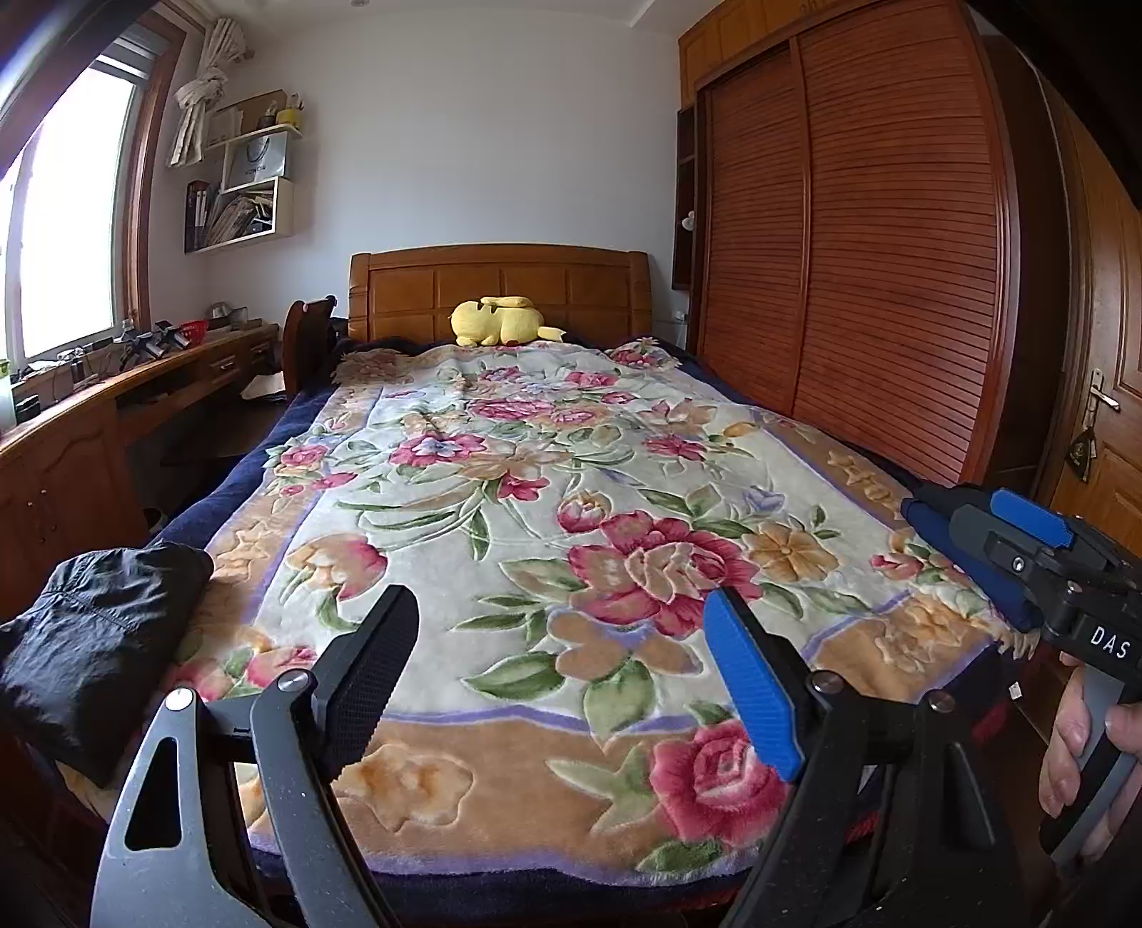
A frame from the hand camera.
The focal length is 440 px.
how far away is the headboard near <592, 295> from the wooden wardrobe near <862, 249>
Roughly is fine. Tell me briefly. I get 4 feet.
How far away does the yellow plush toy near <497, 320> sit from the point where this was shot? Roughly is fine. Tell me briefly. The yellow plush toy near <497, 320> sits about 5 feet away.
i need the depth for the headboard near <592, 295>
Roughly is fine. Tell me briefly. 6 feet or so.
